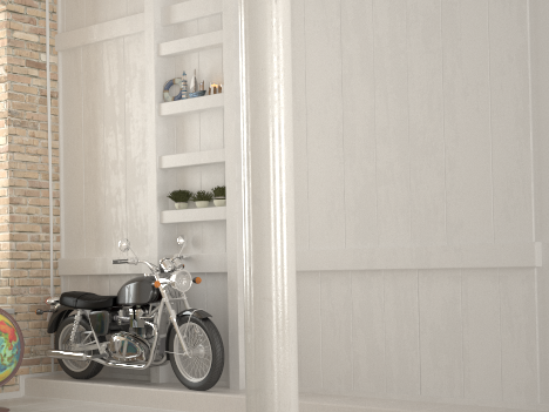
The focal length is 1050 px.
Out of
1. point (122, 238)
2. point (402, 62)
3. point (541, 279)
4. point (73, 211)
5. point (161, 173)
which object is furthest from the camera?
point (73, 211)

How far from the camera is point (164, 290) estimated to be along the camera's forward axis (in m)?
8.80

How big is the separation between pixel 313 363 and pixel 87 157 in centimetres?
312

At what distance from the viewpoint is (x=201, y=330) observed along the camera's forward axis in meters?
8.75

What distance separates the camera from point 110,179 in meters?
9.89

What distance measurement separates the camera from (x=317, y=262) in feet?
27.9

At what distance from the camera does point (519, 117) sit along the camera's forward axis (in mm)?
7749

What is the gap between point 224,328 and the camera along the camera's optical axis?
357 inches

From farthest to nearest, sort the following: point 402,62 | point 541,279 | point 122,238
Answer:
point 122,238 → point 402,62 → point 541,279

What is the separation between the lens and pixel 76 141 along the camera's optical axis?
1017 centimetres

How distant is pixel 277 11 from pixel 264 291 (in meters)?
1.28

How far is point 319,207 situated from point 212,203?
1.06 metres

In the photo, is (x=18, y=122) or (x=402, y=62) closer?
(x=402, y=62)

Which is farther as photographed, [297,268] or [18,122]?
[18,122]

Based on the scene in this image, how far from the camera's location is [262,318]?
4.80m

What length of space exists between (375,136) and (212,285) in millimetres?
1944

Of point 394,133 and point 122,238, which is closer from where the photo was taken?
point 394,133

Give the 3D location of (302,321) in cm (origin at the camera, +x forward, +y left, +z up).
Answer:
(864, -21, -93)

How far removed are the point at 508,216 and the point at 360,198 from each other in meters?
1.15

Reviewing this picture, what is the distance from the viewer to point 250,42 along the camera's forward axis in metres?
4.90

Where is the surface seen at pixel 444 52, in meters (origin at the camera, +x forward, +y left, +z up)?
(8.08, -1.20, 1.11)

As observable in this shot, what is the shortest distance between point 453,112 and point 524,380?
1.97 m

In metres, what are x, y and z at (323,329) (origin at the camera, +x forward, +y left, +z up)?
(8.53, -0.38, -0.98)
